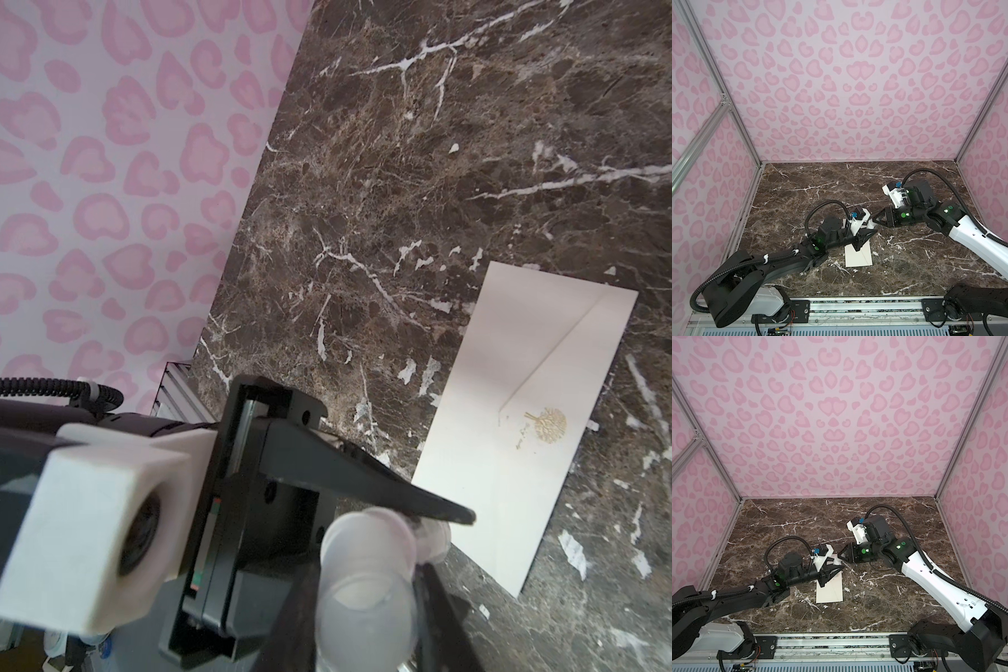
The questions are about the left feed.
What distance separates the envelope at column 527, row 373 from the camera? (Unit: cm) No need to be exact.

29 cm

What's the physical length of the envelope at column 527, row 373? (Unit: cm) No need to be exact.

22 cm

